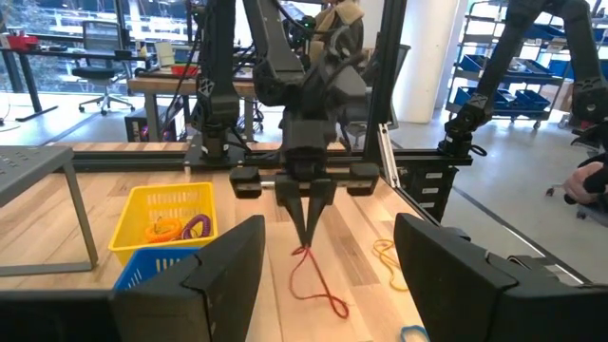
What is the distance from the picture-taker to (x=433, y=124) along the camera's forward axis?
14.180ft

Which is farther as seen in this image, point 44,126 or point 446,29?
point 446,29

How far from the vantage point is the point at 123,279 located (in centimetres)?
28.3

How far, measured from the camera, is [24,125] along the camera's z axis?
332.0cm

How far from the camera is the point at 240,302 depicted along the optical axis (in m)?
0.078

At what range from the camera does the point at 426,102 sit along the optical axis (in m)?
4.073

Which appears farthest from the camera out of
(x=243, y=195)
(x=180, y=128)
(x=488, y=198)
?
(x=180, y=128)

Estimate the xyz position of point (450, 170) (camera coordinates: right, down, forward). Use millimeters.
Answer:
(368, -9, 779)

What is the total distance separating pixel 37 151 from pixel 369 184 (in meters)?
0.358

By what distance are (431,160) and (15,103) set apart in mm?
4794

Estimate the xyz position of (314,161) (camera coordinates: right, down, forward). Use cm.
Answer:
(1.1, -1.6, 37.8)

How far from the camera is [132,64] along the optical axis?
3652 mm

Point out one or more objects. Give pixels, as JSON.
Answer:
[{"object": "wooden table", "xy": [89, 203]}]

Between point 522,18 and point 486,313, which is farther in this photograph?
point 522,18

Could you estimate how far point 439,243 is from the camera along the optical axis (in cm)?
8.0

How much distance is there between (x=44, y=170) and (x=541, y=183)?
11.680 ft

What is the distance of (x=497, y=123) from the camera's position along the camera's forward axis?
4.990 metres

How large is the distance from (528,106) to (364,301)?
5.186 metres
